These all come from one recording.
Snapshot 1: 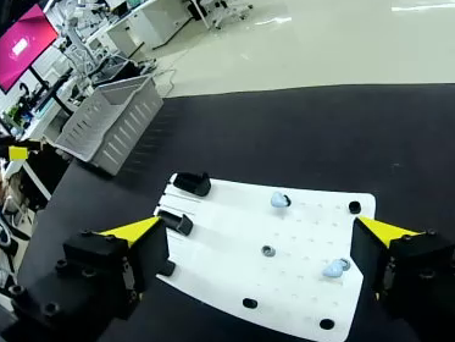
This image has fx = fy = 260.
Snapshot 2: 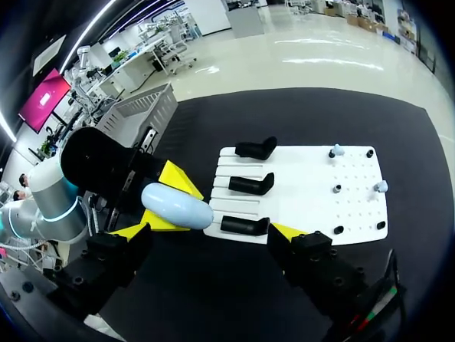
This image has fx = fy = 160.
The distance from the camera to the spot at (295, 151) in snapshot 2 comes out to two hundred fifty-one millimetres.
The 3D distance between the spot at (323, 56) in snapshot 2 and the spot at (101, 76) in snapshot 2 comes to four thousand seven hundred fifty-nine millimetres.
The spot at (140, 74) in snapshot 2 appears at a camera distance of two thousand nine hundred twenty-two millimetres.
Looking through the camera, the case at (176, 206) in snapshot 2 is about ninety-six millimetres away.
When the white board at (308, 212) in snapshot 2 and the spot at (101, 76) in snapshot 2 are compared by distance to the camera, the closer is the white board at (308, 212) in snapshot 2.
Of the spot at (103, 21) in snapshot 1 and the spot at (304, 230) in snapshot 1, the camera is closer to the spot at (304, 230) in snapshot 1.
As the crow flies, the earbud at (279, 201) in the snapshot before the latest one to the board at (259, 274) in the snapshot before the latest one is eighty-three millimetres.
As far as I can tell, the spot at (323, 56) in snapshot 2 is one thousand six hundred fifty-seven millimetres from the camera.
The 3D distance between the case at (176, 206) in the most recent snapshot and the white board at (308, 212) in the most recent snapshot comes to one hundred eighty-two millimetres.
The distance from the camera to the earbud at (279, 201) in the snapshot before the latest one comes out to two hundred seventy-one millimetres.
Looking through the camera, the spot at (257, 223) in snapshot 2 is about one hundred ninety-seven millimetres away.
